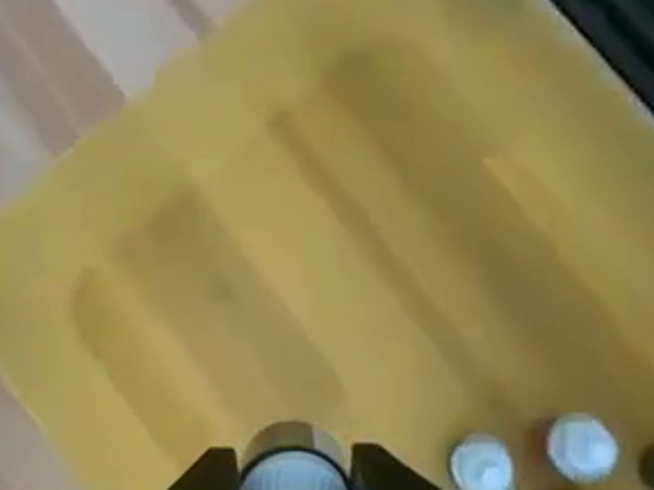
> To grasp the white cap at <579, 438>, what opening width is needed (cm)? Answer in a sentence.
It measures about 2.0 centimetres.
